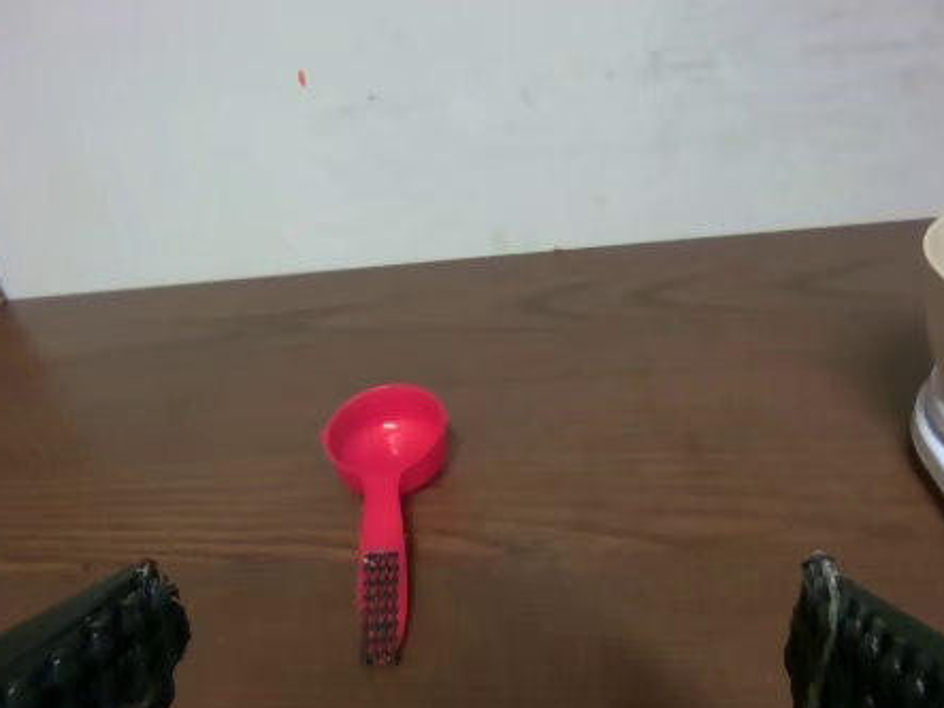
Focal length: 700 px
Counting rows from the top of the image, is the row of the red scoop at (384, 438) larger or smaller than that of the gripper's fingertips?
smaller
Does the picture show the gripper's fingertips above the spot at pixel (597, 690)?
yes
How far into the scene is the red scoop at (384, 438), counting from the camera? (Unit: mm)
384
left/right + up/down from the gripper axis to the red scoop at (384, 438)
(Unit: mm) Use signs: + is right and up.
[-60, -132]
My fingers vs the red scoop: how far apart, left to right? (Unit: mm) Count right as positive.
-60
